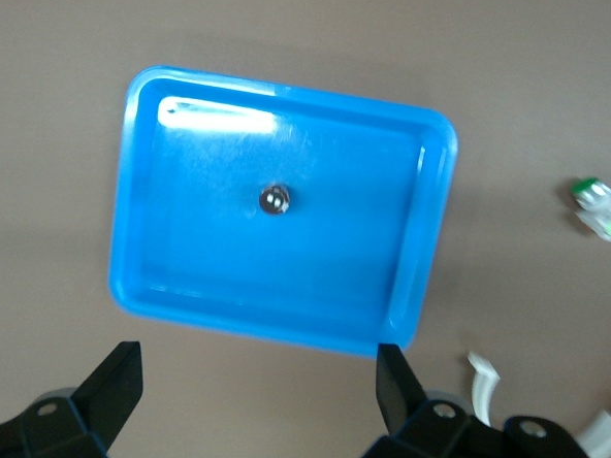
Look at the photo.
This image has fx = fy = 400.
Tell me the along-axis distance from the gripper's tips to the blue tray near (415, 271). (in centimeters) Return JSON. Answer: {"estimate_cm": 25.4}
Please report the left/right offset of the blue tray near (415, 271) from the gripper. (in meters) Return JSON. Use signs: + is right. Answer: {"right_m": 0.148}
